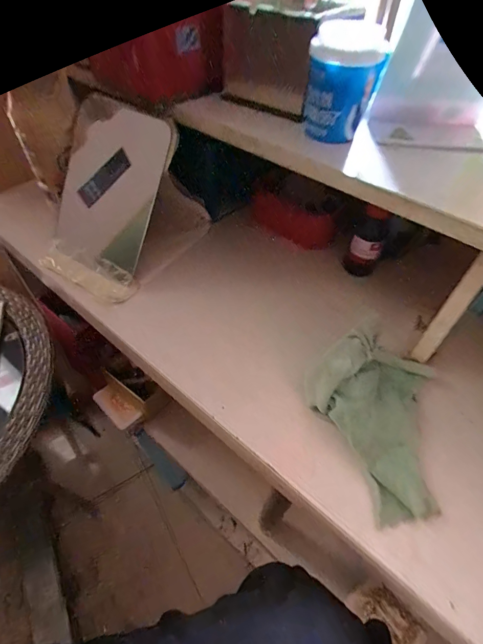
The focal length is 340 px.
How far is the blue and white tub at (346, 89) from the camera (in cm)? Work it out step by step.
Opposite edges: (353, 19), (341, 144)
Real span ≈ 11.0 cm
Span in the image = √((353 − 341)² + (144 − 19)²) = 126 px
Distance from the camera = focal length × real span / span in the image = 340 × 11.0 / 126 = 29.7 cm
